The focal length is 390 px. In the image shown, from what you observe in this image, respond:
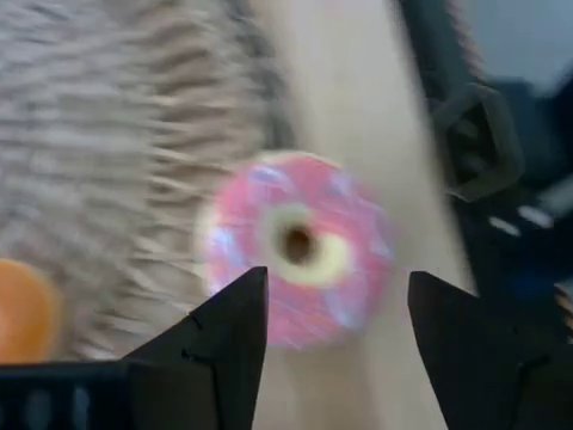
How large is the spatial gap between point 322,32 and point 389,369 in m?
0.191

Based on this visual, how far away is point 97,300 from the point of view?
17.4 centimetres

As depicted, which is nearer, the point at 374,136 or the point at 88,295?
the point at 88,295

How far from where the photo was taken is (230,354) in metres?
0.068

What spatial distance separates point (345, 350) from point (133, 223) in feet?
0.382

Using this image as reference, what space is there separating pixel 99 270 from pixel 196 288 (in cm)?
4.3

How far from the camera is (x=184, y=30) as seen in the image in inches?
8.46

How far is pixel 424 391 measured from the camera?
7.18 inches

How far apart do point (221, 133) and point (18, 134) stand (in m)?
0.093

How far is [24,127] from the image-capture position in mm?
188

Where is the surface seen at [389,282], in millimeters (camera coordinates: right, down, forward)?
(53, 34, 194)

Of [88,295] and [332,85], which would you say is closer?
[88,295]

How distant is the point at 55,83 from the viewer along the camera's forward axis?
196 mm

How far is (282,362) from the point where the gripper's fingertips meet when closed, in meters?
0.086

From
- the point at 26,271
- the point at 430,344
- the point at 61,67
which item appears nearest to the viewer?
the point at 430,344

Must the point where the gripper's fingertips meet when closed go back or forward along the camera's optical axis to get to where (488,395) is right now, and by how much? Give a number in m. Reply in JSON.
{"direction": "back", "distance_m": 0.041}

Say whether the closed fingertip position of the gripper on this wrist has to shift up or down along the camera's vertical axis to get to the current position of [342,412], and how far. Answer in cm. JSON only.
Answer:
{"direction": "down", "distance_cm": 7.1}

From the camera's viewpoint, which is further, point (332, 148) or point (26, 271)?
point (332, 148)

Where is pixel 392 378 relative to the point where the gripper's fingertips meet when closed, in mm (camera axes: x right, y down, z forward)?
(35, 59, 74)

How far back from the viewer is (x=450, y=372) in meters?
0.081

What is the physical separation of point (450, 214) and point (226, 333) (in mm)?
178

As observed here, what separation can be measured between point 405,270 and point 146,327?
0.127 metres

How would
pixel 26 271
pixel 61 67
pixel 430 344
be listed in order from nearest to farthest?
pixel 430 344, pixel 26 271, pixel 61 67

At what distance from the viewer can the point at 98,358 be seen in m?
0.168

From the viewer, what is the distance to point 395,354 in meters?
0.186

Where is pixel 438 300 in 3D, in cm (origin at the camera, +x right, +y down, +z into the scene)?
(3.5, 1.9, 8.6)

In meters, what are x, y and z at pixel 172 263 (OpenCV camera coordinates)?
(-0.052, 0.022, 0.181)
